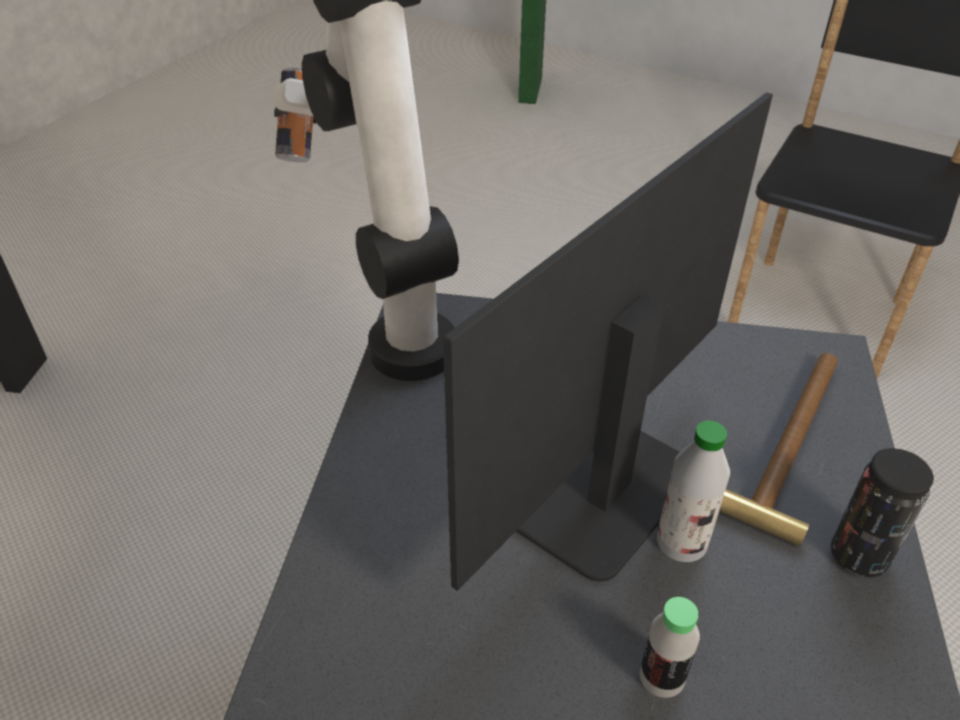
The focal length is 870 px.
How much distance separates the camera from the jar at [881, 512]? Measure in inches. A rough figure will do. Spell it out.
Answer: thirty-four inches
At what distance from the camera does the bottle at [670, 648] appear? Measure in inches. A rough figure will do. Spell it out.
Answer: thirty-one inches
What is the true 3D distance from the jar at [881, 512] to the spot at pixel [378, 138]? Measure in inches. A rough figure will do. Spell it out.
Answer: twenty-six inches
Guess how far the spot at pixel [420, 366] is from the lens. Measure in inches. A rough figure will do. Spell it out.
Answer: forty-five inches
